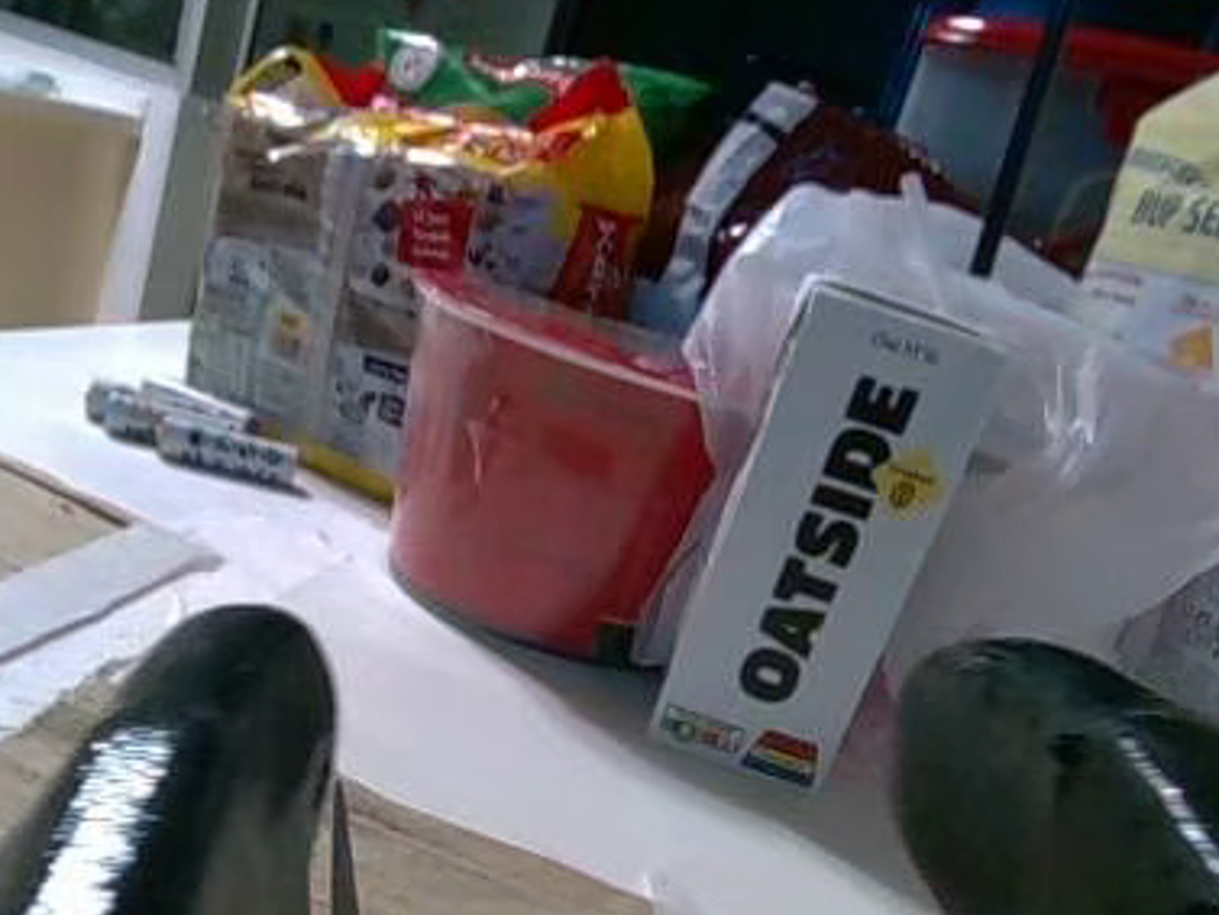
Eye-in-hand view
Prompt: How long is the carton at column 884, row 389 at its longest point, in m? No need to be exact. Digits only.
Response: 0.12

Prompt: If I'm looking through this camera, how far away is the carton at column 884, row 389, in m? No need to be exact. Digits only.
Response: 0.29

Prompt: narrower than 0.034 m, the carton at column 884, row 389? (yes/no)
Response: No.

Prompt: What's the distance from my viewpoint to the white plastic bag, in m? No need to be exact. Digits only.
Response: 0.28

